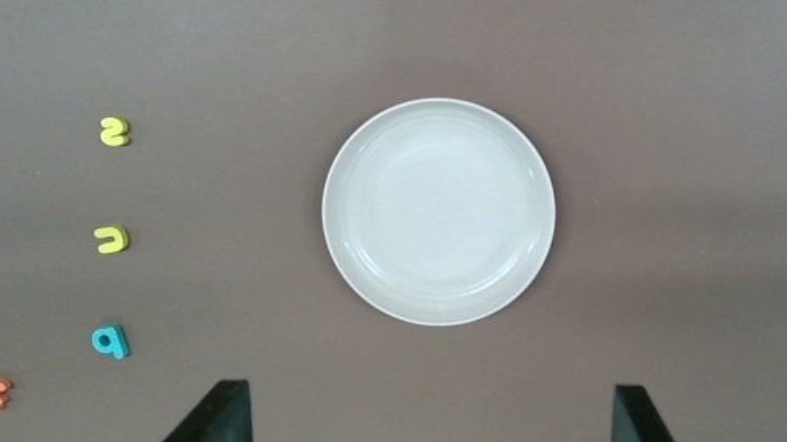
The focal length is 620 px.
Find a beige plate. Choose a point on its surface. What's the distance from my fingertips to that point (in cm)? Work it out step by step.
Where the fingertips would meet: pixel (437, 398), depth ≈ 16.4 cm
Beige plate: pixel (441, 213), depth ≈ 54.3 cm
Forward = object depth − fingertip depth = 54.3 − 16.4 = 37.9 cm
Right of the fingertips ≈ -2.1 cm
Down from the fingertips ≈ -2.5 cm
Distance = √(forward² + right² + down²) = √(37.9² + (-2.1)² + (-2.5)²) = 38.0 cm
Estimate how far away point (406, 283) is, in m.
0.551
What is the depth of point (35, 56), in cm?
53.0
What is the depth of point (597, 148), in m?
0.538
